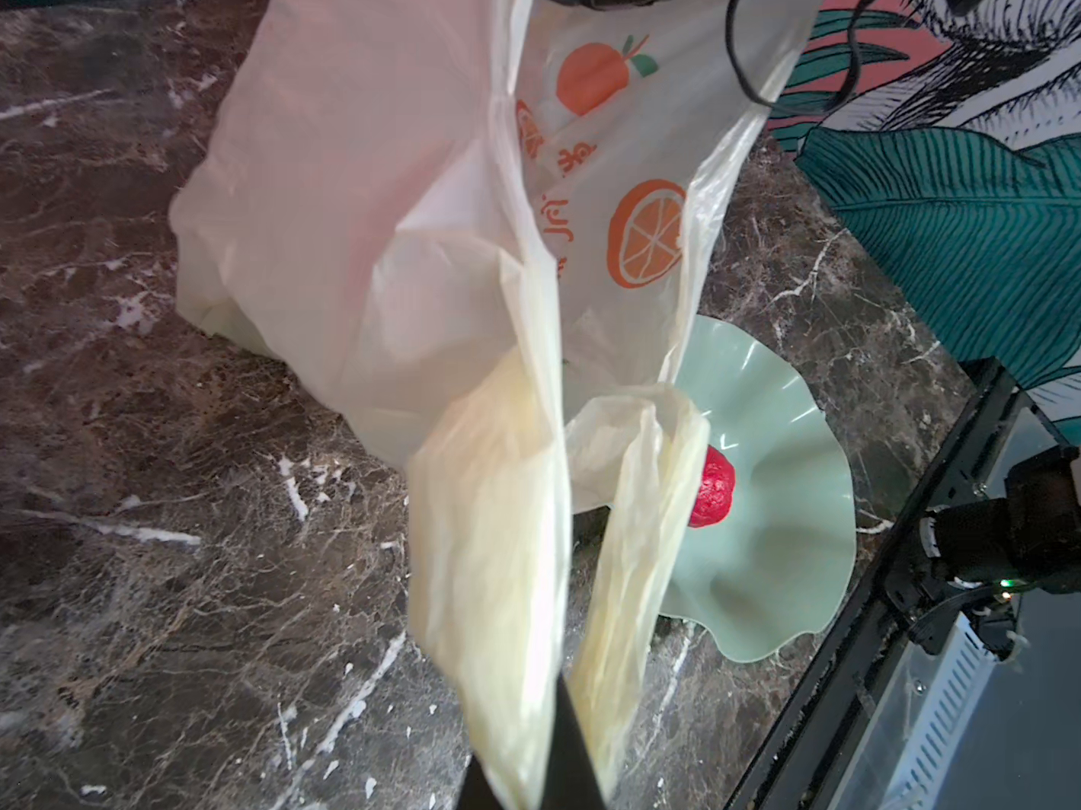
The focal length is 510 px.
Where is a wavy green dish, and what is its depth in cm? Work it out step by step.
Position in the image: (763, 570)
Edge pixels: (752, 661), (774, 354)
Size in the image = √((774 - 752)² + (661 - 354)²) = 308 px
Real size ≈ 21.6 cm
Distance from the camera = focal length × real size / size in the image = 510 × 21.6 / 308 = 35.8 cm
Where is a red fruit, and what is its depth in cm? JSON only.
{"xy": [718, 482], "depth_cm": 35.1}
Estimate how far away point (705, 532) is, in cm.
39.6
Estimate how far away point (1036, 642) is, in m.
0.488
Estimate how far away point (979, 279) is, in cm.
62.4
